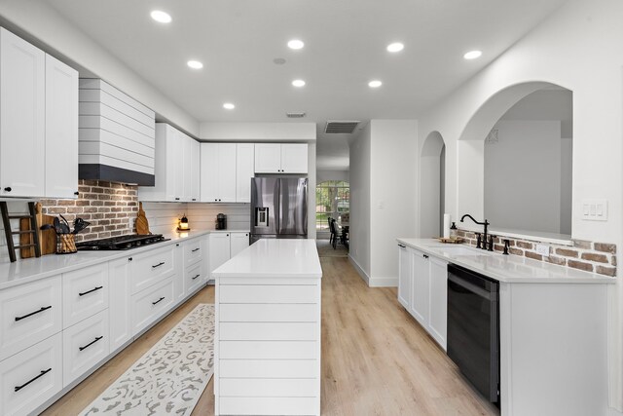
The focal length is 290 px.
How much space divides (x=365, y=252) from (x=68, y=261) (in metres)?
4.04

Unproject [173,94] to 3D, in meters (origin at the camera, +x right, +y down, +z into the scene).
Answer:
(-1.75, -1.44, 3.65)

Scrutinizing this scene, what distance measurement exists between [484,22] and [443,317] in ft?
7.80

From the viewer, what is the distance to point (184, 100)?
3889mm

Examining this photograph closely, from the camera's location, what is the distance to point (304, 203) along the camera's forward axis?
4.63 m

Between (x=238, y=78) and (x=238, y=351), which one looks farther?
(x=238, y=78)

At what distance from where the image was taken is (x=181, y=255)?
3.64 meters

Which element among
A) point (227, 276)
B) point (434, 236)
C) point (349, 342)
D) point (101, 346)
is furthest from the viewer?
point (434, 236)

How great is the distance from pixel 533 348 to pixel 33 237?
351 cm

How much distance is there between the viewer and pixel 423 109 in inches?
165

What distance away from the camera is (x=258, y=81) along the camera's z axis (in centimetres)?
324

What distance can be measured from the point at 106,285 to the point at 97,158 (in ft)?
3.67

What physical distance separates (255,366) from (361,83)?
3000mm

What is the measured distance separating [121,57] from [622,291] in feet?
13.7

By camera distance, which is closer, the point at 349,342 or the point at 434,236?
the point at 349,342

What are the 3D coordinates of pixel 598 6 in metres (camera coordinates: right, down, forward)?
(1.74, -1.22, 1.75)

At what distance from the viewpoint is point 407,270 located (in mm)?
3318

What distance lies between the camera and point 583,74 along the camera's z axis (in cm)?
185

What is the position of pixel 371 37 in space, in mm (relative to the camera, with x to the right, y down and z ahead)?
(500, -1423, 2404)

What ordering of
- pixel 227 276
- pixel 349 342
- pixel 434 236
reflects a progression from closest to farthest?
pixel 227 276 < pixel 349 342 < pixel 434 236

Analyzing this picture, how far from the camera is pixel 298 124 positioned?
4.83 m

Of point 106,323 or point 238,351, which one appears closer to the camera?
point 238,351

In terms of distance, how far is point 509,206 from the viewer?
4.18 meters
